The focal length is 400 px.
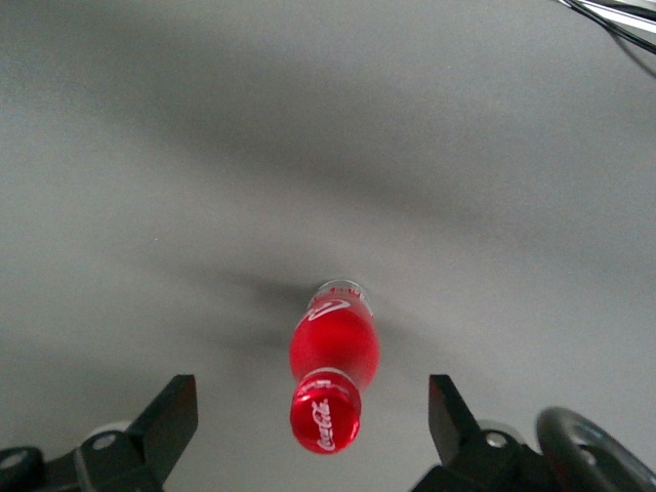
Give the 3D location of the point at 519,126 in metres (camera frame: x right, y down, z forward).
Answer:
(0.148, -0.095, 0.312)

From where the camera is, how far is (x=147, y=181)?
1.062 ft

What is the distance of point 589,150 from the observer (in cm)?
31.2

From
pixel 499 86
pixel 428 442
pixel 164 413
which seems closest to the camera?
pixel 164 413

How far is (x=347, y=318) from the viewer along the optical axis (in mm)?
205

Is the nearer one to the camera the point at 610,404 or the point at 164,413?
the point at 164,413

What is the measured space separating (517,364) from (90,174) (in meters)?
0.387

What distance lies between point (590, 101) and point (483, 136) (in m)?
0.089

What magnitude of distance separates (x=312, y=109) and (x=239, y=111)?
0.193 ft

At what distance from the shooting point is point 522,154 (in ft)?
1.029

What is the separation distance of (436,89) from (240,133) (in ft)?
0.526

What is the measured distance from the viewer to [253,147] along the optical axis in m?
0.319

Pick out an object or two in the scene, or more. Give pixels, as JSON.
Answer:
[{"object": "coke bottle", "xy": [334, 364]}]

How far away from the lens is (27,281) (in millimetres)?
333

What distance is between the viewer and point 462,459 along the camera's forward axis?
88mm

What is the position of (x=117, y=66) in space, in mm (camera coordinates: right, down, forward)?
(-175, -147, 318)

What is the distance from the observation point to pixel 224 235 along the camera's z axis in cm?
32.5
